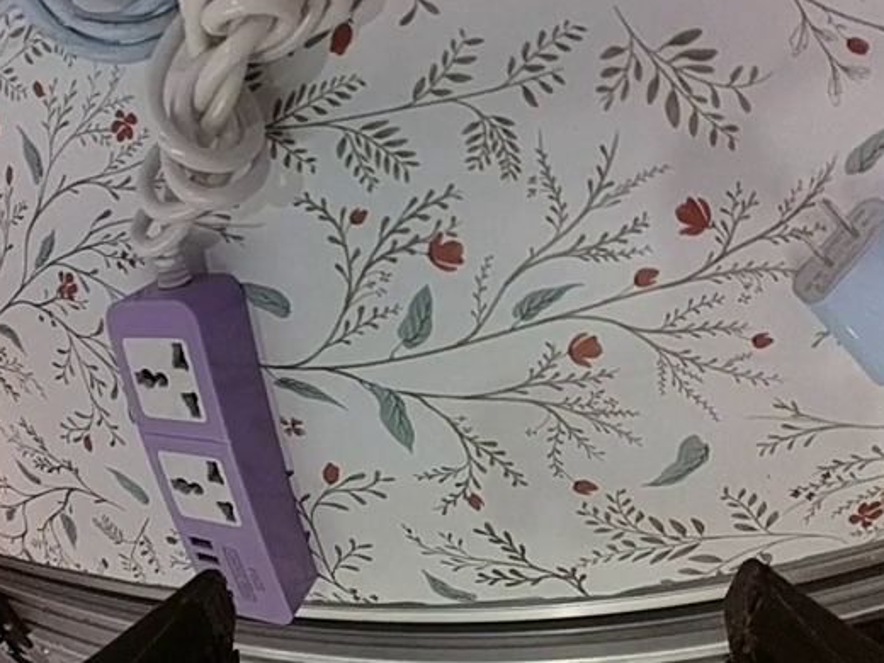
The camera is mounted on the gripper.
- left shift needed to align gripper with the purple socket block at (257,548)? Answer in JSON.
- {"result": true}
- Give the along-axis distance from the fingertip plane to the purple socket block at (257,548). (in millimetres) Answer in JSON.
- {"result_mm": 91}
